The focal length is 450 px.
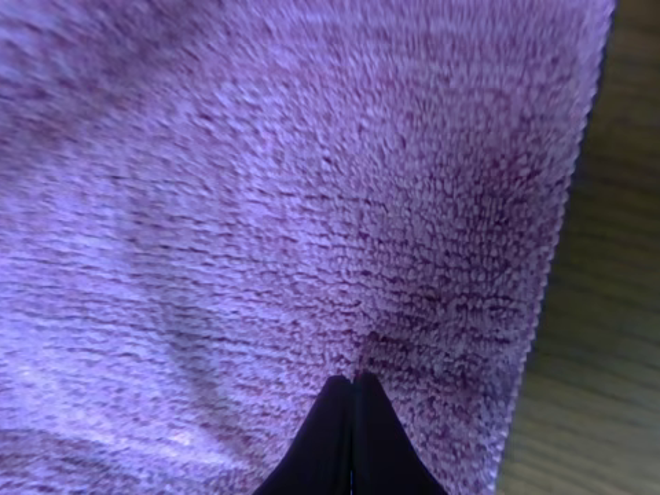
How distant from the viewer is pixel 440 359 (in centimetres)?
9.9

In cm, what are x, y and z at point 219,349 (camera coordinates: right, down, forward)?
(-2.6, 2.5, 10.8)

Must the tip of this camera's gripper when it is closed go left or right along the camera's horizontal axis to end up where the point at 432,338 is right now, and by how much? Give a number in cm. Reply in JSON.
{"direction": "right", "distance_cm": 1.9}

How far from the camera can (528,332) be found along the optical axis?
94mm

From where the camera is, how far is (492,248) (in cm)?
9.2

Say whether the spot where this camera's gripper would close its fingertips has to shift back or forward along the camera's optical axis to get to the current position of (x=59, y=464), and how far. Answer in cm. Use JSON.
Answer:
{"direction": "forward", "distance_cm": 3.1}

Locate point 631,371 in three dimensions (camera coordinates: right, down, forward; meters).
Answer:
(0.065, 0.027, 0.093)

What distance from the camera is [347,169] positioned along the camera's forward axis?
9.4 cm

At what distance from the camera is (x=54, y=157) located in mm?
107

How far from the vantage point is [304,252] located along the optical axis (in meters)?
0.10

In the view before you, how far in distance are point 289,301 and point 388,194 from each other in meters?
0.03

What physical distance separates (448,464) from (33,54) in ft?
0.44

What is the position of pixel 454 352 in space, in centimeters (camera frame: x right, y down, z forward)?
(2.8, 2.3, 9.8)

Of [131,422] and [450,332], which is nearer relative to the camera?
[450,332]

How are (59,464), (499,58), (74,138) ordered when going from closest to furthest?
(499,58)
(74,138)
(59,464)

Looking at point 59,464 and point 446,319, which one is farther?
point 59,464

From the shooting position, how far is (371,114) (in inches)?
3.55

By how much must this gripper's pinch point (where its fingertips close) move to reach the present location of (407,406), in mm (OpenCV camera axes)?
(15, 2, 8)

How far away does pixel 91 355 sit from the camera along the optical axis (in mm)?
116

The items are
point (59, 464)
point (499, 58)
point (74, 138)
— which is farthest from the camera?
point (59, 464)

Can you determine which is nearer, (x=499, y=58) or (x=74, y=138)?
(x=499, y=58)

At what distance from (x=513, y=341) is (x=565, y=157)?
4.0 centimetres

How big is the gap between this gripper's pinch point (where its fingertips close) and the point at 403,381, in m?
0.02

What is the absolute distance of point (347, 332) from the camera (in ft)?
0.33

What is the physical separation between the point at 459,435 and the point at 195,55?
103 millimetres

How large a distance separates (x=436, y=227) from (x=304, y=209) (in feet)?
0.09

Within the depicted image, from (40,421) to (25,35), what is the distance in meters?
0.10
